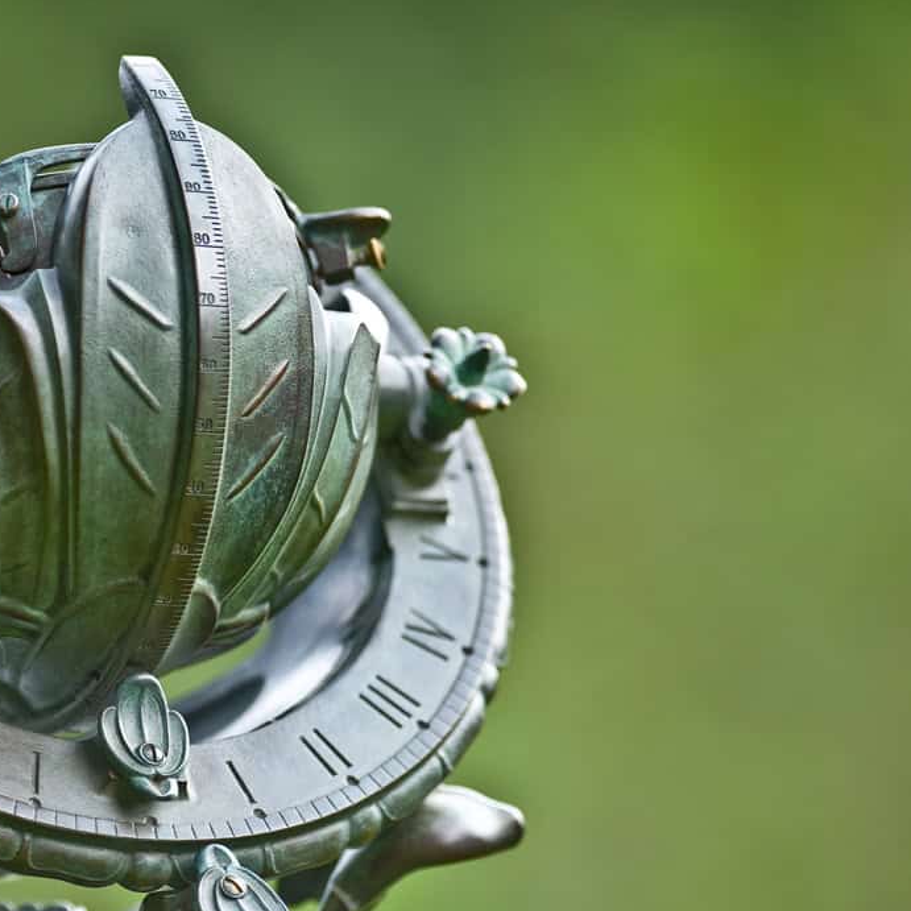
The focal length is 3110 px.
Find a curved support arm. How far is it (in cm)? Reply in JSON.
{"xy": [353, 897], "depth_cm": 96.9}
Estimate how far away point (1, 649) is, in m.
0.92
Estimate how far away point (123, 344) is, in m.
0.88
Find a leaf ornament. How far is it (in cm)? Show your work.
Pixel: (145, 737)
Opposite edges: (131, 678), (161, 799)
Apparent size = √((161 − 131)² + (799 − 678)²) = 125 px
True size ≈ 3.6 cm
Depth = focal length × true size ÷ apparent size = 3110 × 3.6 ÷ 125 = 89.6 cm
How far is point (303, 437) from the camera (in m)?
0.91
